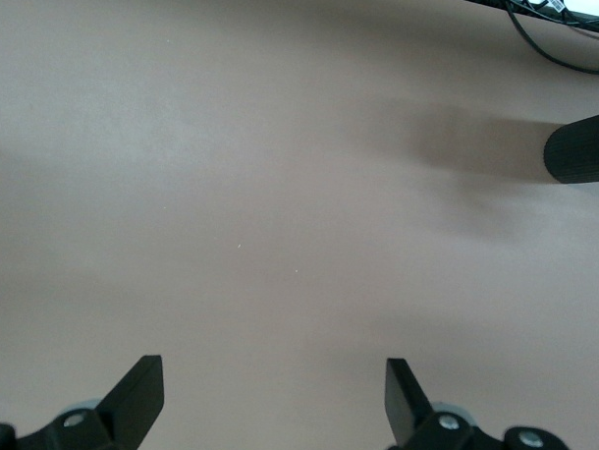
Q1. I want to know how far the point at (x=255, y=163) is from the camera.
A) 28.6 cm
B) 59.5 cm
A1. B) 59.5 cm

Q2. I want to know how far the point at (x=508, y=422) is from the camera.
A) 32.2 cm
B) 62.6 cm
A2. B) 62.6 cm

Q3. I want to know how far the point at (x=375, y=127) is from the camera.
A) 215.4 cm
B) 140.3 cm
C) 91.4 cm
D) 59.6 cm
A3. D) 59.6 cm

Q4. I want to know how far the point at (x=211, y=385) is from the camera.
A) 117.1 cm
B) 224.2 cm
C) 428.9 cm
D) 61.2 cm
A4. D) 61.2 cm

